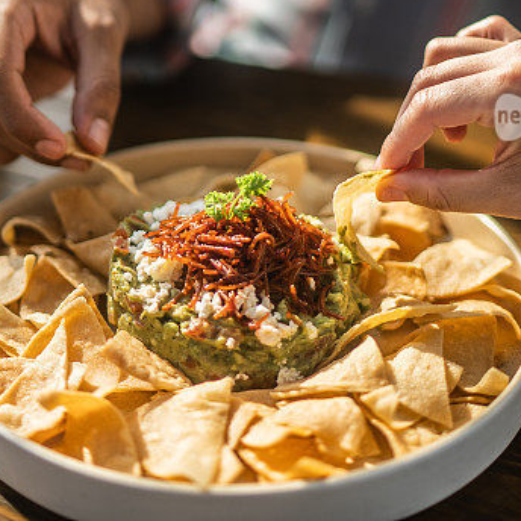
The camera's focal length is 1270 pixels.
Need depth of the tortilla chip at (x=388, y=320) from the camera.
around 22.7 inches
Find the real distance, not the image one, between the tortilla chip at (x=388, y=320) and the point at (x=9, y=405).
around 6.8 inches
Does the gap between the lens and the point at (x=176, y=173) exceed 22 inches?
yes
camera to the point at (x=9, y=405) distance pls
around 21.2 inches
Taking the point at (x=473, y=355) as the closer one, how much farther is the point at (x=158, y=64)?
around 12.6 inches
